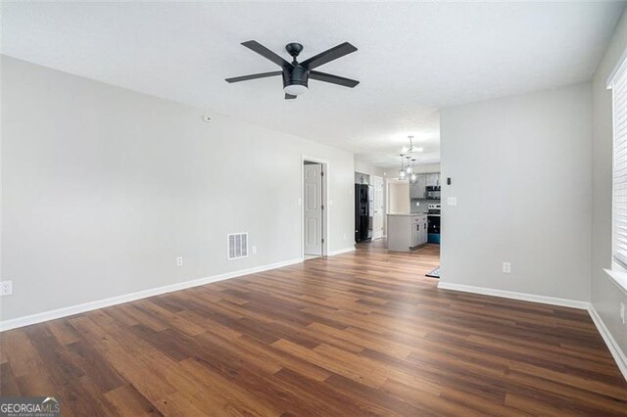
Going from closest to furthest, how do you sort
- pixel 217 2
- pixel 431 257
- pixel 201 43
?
pixel 217 2 → pixel 201 43 → pixel 431 257

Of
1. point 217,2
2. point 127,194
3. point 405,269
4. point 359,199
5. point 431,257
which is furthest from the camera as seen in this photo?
point 359,199

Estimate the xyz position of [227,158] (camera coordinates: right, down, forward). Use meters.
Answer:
(-1.32, -0.77, 4.69)

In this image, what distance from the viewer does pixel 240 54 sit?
2.70 metres

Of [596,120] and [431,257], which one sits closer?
[596,120]

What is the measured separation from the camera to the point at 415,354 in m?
2.30

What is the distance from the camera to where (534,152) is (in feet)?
11.8

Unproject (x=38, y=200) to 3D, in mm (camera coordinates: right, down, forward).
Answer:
(-2648, -80, 2945)

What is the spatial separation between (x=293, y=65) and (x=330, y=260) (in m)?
4.41

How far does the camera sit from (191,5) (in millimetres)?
2049

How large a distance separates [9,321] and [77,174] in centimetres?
148

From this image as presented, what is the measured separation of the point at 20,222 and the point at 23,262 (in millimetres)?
377

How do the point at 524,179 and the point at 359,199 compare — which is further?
the point at 359,199

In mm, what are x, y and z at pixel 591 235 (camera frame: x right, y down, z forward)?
(2970, 288, 3270)

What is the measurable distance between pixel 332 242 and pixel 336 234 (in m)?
0.24

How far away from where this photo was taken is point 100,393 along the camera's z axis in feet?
6.06

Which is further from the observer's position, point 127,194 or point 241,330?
point 127,194

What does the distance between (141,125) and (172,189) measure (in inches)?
33.3

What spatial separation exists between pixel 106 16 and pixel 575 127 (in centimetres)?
453

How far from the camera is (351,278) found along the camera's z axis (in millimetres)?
4719

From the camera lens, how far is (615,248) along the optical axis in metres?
2.42

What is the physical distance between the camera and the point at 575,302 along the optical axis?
11.0 ft

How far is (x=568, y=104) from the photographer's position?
3.38 metres
